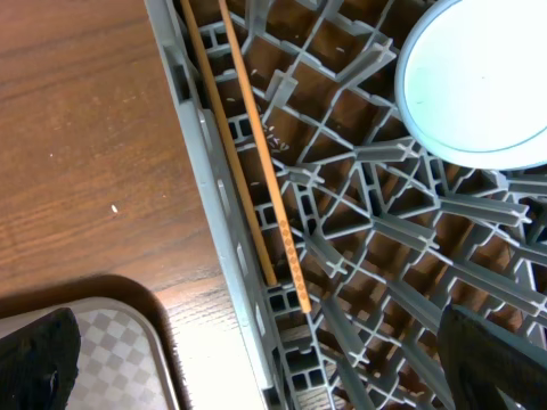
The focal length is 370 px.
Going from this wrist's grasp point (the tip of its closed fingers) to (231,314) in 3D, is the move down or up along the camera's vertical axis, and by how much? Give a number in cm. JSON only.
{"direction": "down", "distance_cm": 5.5}

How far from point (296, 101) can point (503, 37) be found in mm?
135

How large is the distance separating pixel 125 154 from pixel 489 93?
242 millimetres

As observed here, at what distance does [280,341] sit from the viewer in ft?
0.942

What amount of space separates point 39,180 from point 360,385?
0.286 metres

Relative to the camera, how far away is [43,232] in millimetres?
281

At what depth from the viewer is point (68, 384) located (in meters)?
0.089

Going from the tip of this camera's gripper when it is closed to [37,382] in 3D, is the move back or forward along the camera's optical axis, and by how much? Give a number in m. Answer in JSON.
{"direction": "back", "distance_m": 0.017}

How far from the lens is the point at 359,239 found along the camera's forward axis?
0.943 feet

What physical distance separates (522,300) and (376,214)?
4.07 inches

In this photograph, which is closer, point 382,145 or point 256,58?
point 382,145

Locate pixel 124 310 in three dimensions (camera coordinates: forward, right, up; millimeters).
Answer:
(285, -118, -83)

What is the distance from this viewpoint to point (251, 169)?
0.281m

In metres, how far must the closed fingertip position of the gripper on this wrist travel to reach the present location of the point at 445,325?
0.050

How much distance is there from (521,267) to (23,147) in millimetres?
396

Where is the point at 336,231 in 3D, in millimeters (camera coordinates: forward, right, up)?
(279, 47, -20)

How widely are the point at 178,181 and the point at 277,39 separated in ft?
0.422

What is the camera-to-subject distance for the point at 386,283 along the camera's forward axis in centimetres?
28.7

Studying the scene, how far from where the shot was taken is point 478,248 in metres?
0.299

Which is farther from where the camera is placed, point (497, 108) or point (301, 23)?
point (301, 23)

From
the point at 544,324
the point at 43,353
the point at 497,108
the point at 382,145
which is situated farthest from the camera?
the point at 544,324

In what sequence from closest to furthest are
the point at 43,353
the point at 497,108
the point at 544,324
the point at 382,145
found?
the point at 43,353, the point at 497,108, the point at 382,145, the point at 544,324

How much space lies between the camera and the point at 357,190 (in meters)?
0.287

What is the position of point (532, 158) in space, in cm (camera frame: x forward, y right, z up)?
(20.3, 13.7, 2.4)

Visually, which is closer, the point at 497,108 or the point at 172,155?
the point at 497,108

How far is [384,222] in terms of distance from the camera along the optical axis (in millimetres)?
275

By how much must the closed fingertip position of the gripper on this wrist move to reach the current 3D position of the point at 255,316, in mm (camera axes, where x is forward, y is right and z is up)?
(108, -3, -26)
